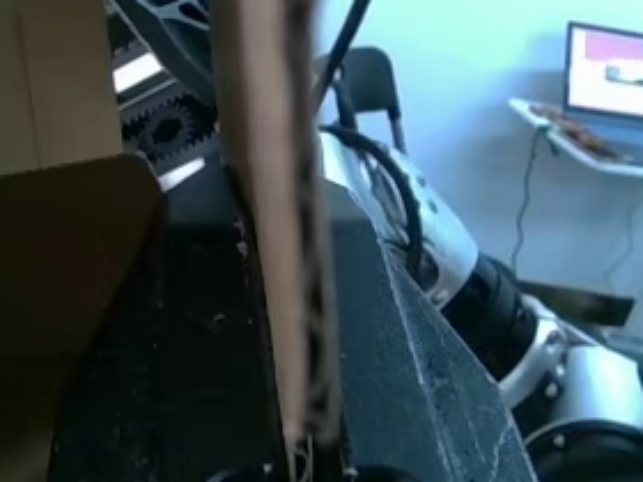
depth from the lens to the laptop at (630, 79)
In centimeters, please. That's 145.9 centimeters.
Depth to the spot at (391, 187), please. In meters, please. Roughly 0.392 meters.
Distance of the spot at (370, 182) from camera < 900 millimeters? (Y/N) Y
